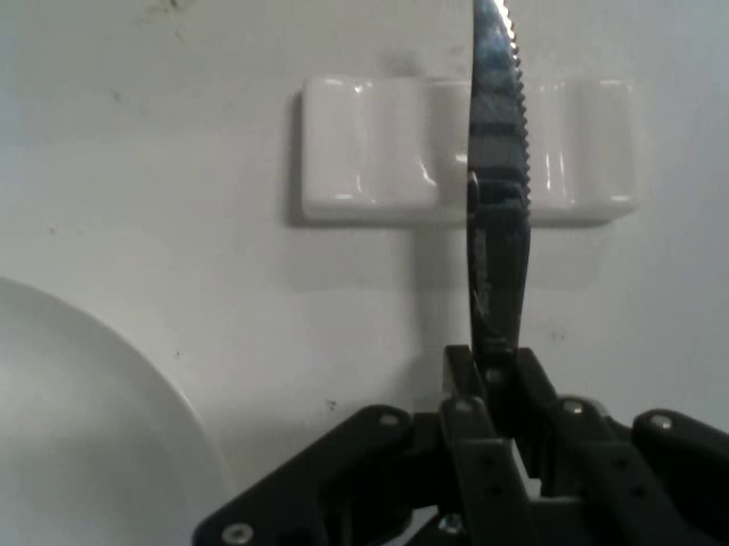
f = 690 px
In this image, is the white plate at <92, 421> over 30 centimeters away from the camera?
No.
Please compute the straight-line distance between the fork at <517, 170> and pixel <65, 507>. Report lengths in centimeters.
Not visible.
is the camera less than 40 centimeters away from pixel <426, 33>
Yes.
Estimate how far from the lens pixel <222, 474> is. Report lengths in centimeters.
19.9
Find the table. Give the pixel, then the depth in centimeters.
<171, 113>, 22.1 centimeters
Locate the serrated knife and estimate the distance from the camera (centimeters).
<498, 215>, 17.3 centimeters
